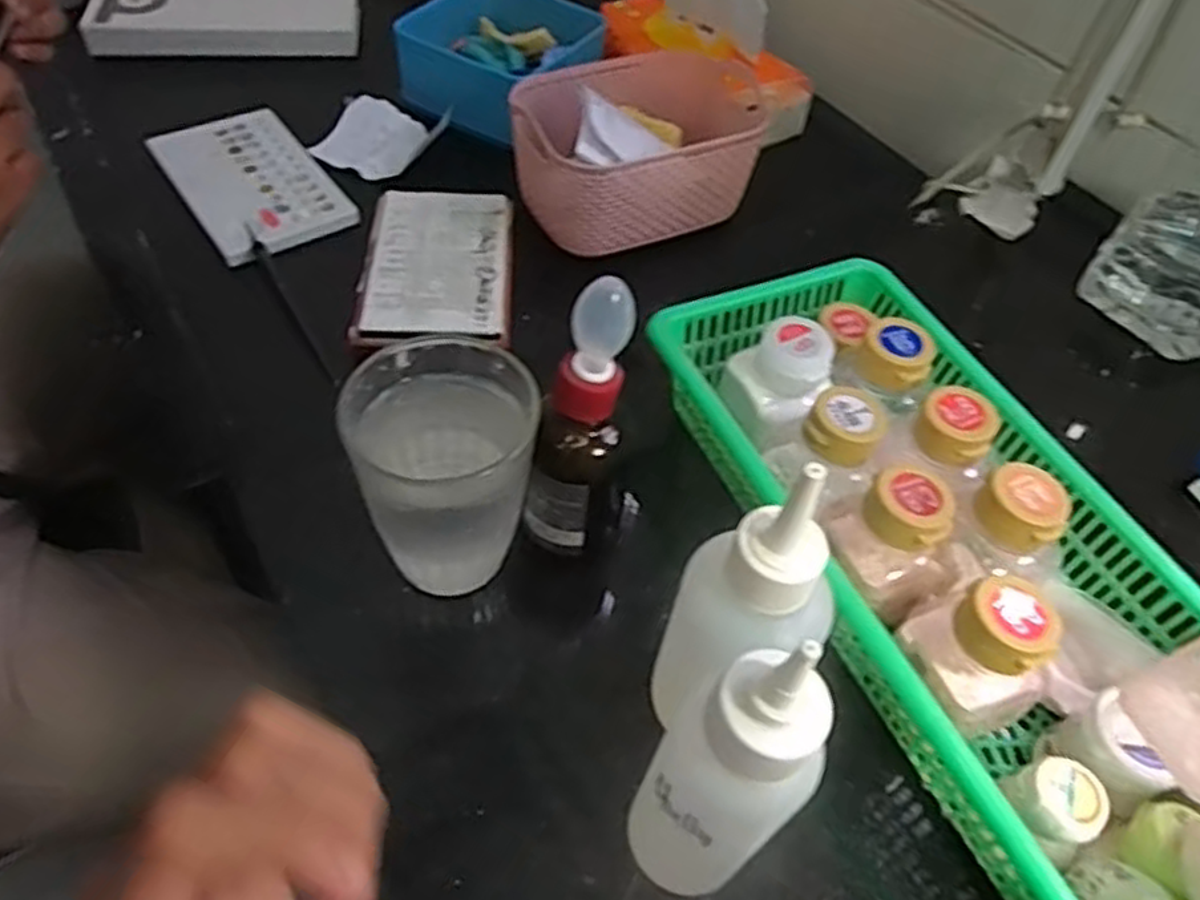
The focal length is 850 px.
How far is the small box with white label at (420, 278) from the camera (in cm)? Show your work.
Edge pixels: (362, 272), (512, 272)
Physical span ≈ 9.9 cm
Span in pixels = 512 − 362 = 150 px
Depth = focal length × physical span ÷ span in pixels = 850 × 9.9 ÷ 150 = 56.1 cm
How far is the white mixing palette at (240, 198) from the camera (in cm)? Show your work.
Edge pixels: (147, 140), (359, 222)
Physical span ≈ 16.3 cm
Span in pixels = √((359 − 147)² + (222 − 140)²) = 227 px
Depth = focal length × physical span ÷ span in pixels = 850 × 16.3 ÷ 227 = 61.0 cm
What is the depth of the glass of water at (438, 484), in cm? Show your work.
Edge pixels: (443, 338), (443, 599)
Physical span ≈ 9.8 cm
Span in pixels = 599 − 338 = 261 px
Depth = focal length × physical span ÷ span in pixels = 850 × 9.8 ÷ 261 = 31.9 cm
